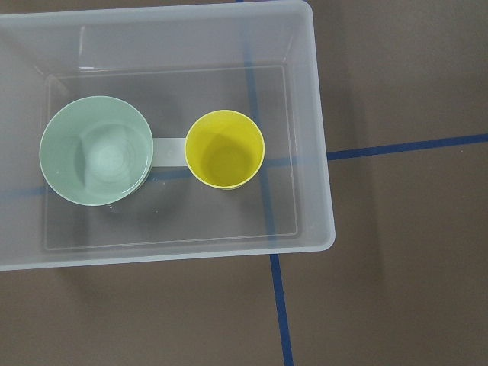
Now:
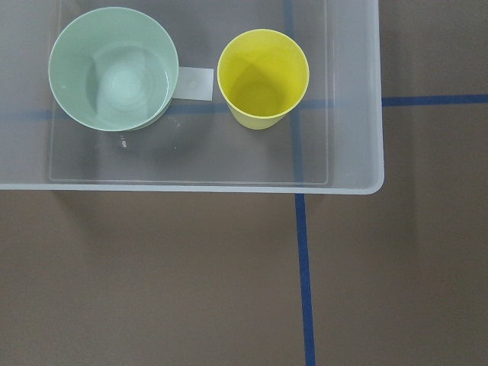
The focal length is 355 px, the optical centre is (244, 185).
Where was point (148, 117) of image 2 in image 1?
[130, 186]
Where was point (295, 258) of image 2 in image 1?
[273, 305]
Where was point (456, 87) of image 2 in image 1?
[408, 135]
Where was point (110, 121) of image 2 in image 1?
[97, 192]
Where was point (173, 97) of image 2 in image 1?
[152, 166]
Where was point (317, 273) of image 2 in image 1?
[294, 318]
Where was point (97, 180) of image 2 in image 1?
[88, 246]
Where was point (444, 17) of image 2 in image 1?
[391, 74]
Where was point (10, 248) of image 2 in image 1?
[12, 315]
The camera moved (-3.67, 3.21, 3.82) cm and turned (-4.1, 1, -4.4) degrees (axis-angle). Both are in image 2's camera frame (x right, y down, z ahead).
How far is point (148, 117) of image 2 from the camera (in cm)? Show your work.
In image 1: (130, 186)
Lens distortion: small
Corrected for the turn = (130, 186) rotated by (4.1, -1, 4.4) degrees = (124, 151)
Disparity in y = 151 - 117 = 34 px
Pixels from centre = 151 - 185 = -34 px
Depth = (focal length · move down - pixels from centre · move ahead) / disparity = (355 · 3.21 - (-34) · 3.82) / 34 = (1139.55 - (-129.88)) / 34 = 1269.43 / 34 = 37.3 cm
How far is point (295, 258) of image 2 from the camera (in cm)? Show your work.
In image 1: (273, 305)
Lens distortion: small
Corrected for the turn = (273, 305) rotated by (4.1, -1, 4.4) degrees = (258, 279)
Disparity in x = 258 - 295 = -37 px
Pixels from centre = 258 - 244 = 14 px
Depth = (focal length · move right - pixels from centre · move ahead) / disparity = (355 · (-3.67) - 14 · 3.82) / (-37) = (-1302.85 - 53.48) / (-37) = -1356.33 / (-37) = 36.7 cm
